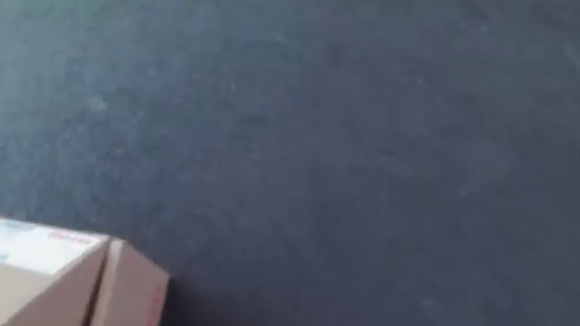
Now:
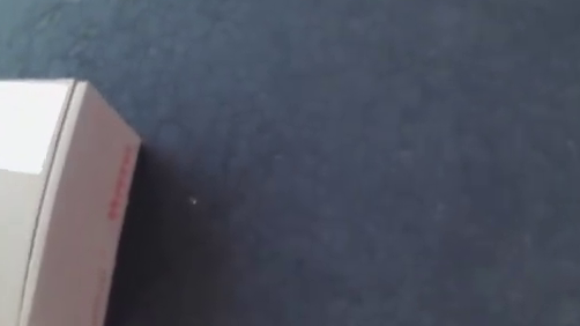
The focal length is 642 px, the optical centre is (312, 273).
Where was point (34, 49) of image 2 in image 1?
[55, 157]
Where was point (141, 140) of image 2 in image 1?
[169, 277]
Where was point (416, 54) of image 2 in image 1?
[444, 197]
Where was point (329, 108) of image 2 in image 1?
[357, 253]
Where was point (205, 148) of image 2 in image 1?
[233, 288]
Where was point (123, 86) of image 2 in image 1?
[149, 212]
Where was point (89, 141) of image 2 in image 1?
[123, 293]
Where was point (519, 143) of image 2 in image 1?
[538, 292]
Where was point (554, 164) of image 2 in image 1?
[570, 312]
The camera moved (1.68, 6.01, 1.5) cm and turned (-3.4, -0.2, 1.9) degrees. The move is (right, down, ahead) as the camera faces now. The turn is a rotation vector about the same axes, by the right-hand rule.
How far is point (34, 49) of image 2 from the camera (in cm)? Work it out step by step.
Same point in image 1: (55, 157)
Lens distortion: too large to triangulate
Depth ≈ 38.2 cm
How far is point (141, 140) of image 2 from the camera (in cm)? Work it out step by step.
Same point in image 1: (169, 277)
Lens distortion: too large to triangulate
Depth ≈ 36.1 cm
